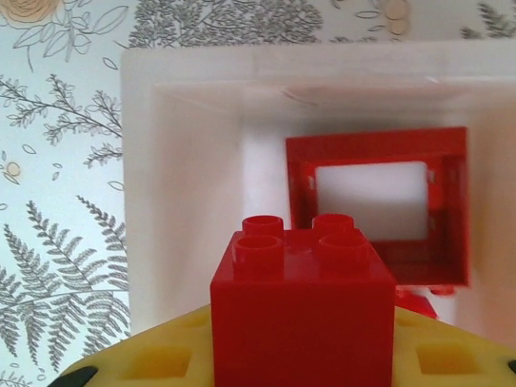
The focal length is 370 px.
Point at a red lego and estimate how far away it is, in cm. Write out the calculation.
Location: (303, 299)
Edge pixels: (211, 315), (393, 315)
Apparent size = 393 − 211 = 182 px
Actual size ≈ 3.0 cm
Depth = focal length × actual size / apparent size = 370 × 3.0 / 182 = 6.1 cm
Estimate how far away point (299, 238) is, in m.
0.084
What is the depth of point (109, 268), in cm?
18.9
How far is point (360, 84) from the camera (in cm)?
9.3
